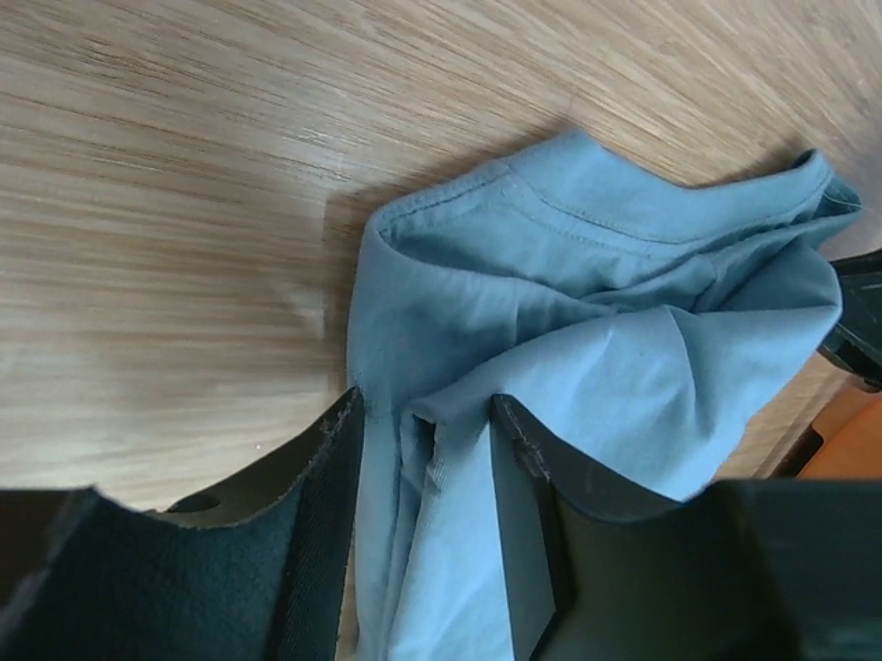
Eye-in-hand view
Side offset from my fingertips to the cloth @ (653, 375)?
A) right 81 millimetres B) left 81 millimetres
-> A)
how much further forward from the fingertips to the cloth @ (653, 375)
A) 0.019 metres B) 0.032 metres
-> B)
